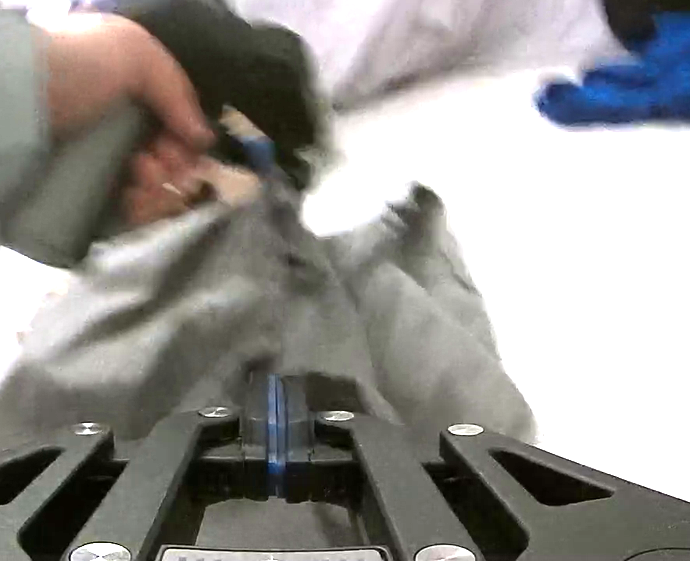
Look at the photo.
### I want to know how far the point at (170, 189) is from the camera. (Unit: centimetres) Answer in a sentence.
Looking through the camera, the point at (170, 189) is about 24.2 cm away.

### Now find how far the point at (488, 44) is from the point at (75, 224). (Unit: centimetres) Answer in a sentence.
The segment joining the point at (75, 224) and the point at (488, 44) has a length of 65.4 cm.

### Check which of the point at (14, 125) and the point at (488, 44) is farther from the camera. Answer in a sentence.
Of the point at (14, 125) and the point at (488, 44), the one with the larger depth is the point at (488, 44).

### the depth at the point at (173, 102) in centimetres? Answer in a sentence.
The point at (173, 102) lies at roughly 21.9 cm from the camera.

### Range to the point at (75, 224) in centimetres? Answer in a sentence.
The depth at the point at (75, 224) is 18.8 cm.

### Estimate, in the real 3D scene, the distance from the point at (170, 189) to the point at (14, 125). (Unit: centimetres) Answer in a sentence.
A straight line from the point at (170, 189) to the point at (14, 125) would be 9.3 cm long.

